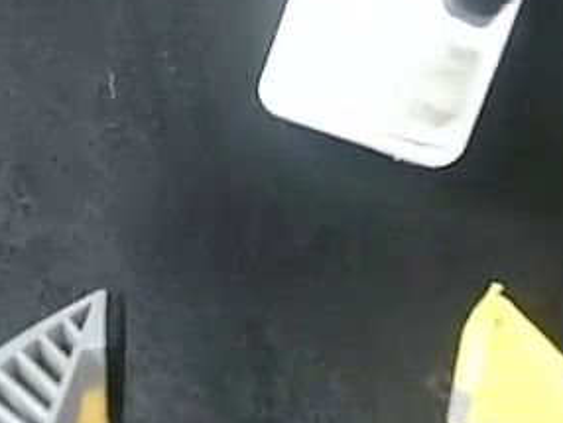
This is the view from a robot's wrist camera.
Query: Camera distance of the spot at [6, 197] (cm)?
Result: 14.1
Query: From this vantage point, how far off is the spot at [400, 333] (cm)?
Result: 14.8
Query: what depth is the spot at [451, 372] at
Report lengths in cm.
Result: 15.0
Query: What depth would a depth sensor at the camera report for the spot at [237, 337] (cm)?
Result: 14.6
